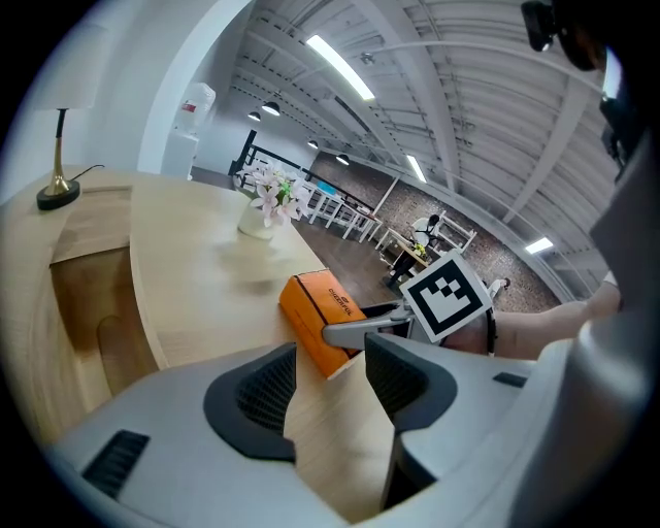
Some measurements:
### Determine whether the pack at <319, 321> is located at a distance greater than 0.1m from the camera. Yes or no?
yes

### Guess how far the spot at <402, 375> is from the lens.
approx. 0.07m

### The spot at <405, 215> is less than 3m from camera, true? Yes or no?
no

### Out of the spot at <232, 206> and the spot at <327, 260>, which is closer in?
the spot at <232, 206>

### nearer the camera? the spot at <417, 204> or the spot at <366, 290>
the spot at <366, 290>

